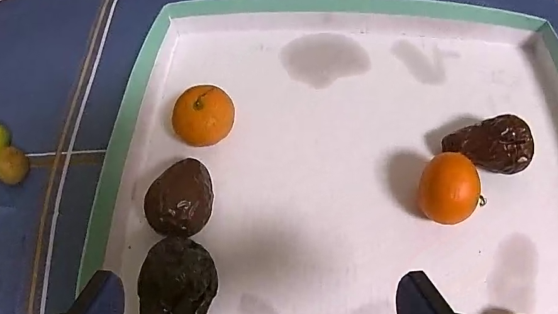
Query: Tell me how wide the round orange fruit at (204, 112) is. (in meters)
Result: Approximately 0.034 m.
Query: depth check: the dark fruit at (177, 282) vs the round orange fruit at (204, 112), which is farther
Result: The round orange fruit.
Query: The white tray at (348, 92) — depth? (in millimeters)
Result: Approximately 230 mm.
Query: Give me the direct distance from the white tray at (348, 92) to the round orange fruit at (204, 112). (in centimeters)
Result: Approximately 9.0 cm.
